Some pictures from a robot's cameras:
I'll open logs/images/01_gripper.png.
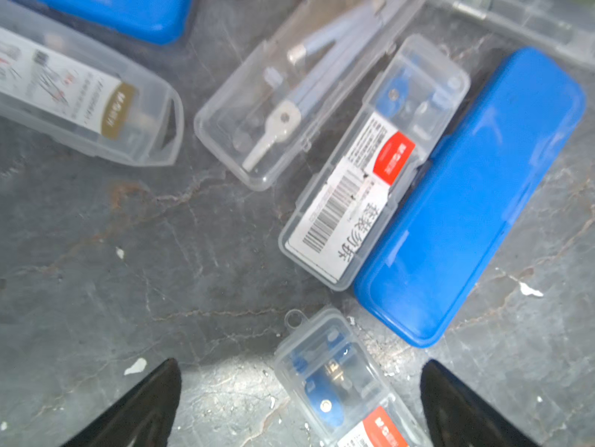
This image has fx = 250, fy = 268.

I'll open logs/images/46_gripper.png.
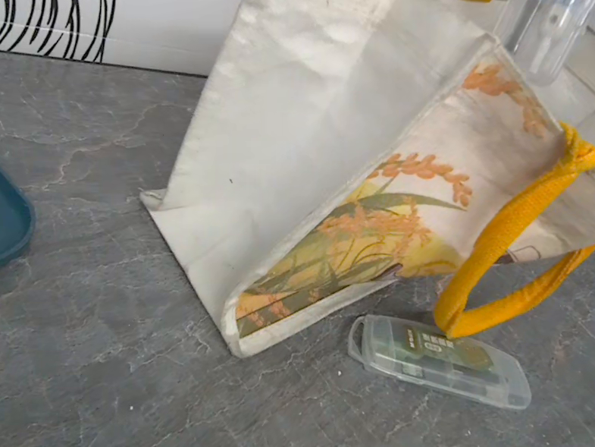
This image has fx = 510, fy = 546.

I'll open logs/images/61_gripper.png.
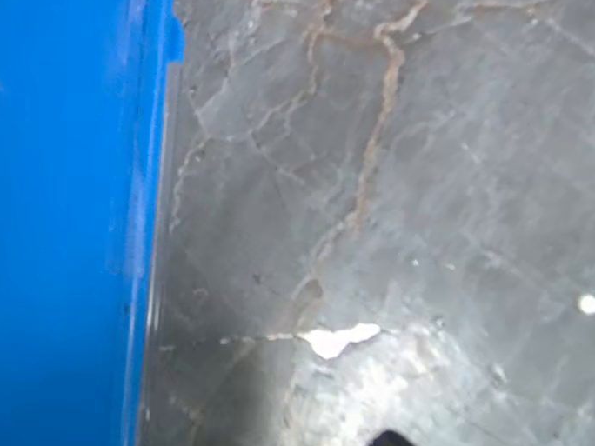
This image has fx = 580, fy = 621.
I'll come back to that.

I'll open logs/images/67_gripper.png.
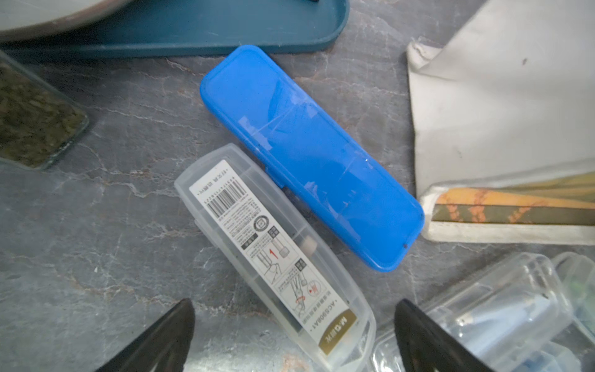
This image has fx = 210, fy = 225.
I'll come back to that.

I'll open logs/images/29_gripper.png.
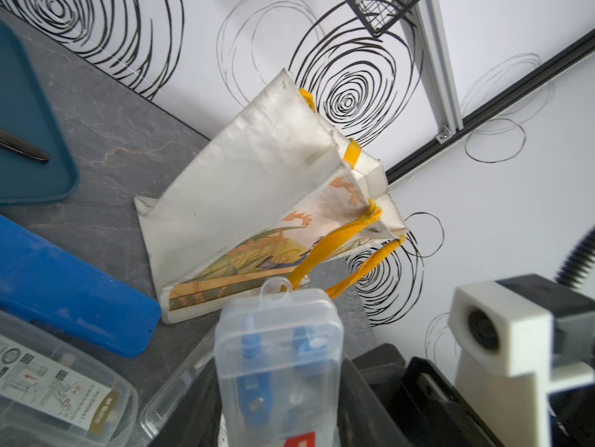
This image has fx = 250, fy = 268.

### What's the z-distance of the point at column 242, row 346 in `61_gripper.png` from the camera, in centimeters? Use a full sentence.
Along the camera's viewing axis, the point at column 242, row 346 in `61_gripper.png` is 13.4 centimetres out.

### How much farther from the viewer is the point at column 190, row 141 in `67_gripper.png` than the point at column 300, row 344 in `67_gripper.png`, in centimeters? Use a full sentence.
The point at column 190, row 141 in `67_gripper.png` sits deeper in the scene than the point at column 300, row 344 in `67_gripper.png`, by 2.5 centimetres.

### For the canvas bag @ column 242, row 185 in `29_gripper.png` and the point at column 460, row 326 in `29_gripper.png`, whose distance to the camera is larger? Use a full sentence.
Of the canvas bag @ column 242, row 185 in `29_gripper.png` and the point at column 460, row 326 in `29_gripper.png`, the one with the larger depth is the canvas bag @ column 242, row 185 in `29_gripper.png`.

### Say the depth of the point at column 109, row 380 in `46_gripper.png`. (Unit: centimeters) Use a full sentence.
In camera coordinates, the point at column 109, row 380 in `46_gripper.png` has a depth of 29.0 centimetres.

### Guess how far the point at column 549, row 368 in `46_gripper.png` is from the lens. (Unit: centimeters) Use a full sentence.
Seen from the camera, the point at column 549, row 368 in `46_gripper.png` lies at a depth of 43.8 centimetres.

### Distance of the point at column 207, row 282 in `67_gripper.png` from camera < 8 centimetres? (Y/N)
N

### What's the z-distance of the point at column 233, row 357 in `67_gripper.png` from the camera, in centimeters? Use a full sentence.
Seen from the camera, the point at column 233, row 357 in `67_gripper.png` lies at a depth of 11.8 centimetres.

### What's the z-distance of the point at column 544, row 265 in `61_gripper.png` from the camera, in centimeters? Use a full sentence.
The point at column 544, row 265 in `61_gripper.png` sits 15.6 centimetres from the camera.

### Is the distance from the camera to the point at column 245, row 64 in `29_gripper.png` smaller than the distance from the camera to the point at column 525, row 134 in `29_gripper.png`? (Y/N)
Y

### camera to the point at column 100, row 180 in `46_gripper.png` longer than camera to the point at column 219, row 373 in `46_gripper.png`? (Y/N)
Y

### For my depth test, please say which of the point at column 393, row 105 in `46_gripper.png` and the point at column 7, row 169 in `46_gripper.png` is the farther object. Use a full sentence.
Of the point at column 393, row 105 in `46_gripper.png` and the point at column 7, row 169 in `46_gripper.png`, the more distant from the viewpoint is the point at column 7, row 169 in `46_gripper.png`.

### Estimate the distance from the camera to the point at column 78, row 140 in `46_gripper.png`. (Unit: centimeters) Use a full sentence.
As far as I can tell, the point at column 78, row 140 in `46_gripper.png` is 41.0 centimetres from the camera.

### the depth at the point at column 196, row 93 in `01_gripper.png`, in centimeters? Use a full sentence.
The depth of the point at column 196, row 93 in `01_gripper.png` is 13.4 centimetres.

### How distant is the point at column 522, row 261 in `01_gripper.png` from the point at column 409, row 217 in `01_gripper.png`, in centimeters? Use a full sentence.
A straight line from the point at column 409, row 217 in `01_gripper.png` to the point at column 522, row 261 in `01_gripper.png` would be 8.5 centimetres long.

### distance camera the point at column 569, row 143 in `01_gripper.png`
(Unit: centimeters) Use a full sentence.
The picture puts the point at column 569, row 143 in `01_gripper.png` at a depth of 15.0 centimetres.

